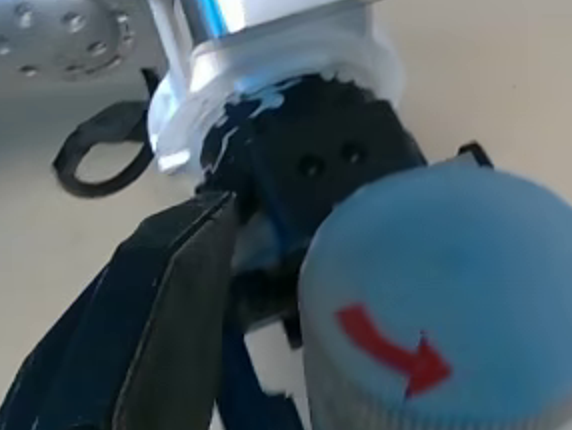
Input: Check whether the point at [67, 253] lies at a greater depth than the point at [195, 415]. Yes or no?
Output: Yes.
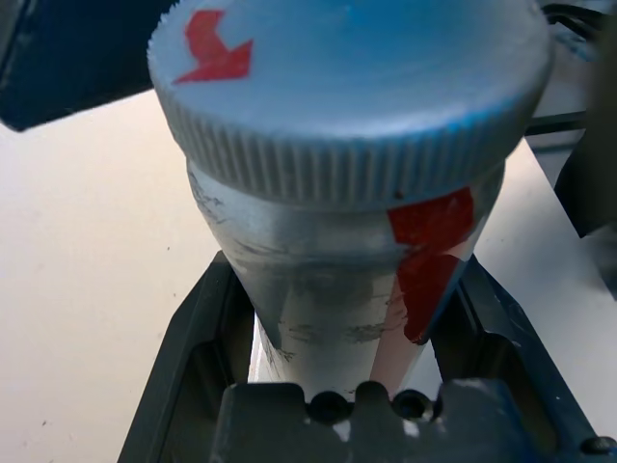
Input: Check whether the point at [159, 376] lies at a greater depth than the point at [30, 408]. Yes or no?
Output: No.
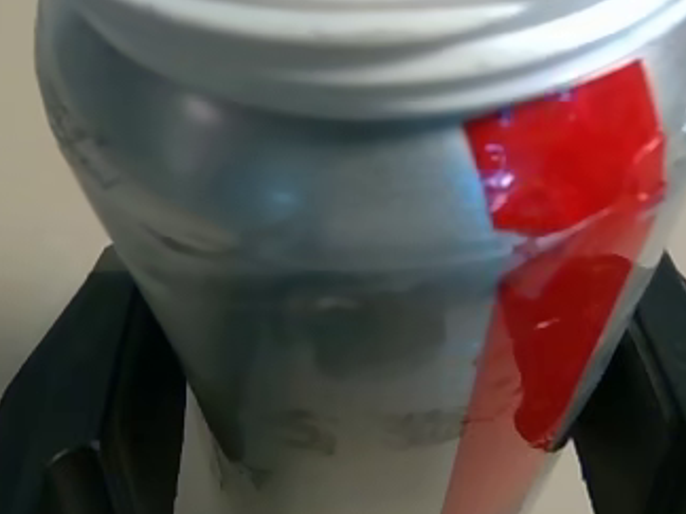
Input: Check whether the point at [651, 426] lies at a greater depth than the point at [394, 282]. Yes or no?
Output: Yes.
